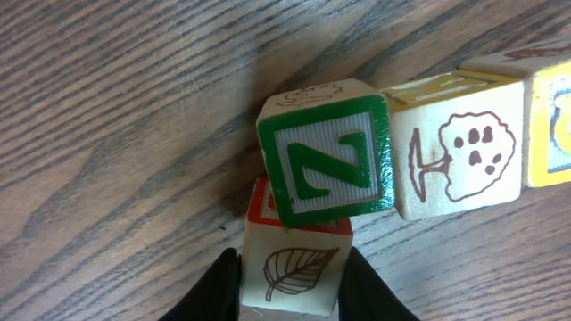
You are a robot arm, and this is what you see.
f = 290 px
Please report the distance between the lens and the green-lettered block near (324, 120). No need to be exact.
In this image, the depth of the green-lettered block near (324, 120) is roughly 66 mm.
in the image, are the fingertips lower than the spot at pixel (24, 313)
No.
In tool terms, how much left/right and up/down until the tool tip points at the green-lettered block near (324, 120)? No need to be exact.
To face the green-lettered block near (324, 120) head-on, the hand should translate 10 mm to the right and 51 mm up.
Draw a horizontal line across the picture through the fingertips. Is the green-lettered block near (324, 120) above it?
Yes.
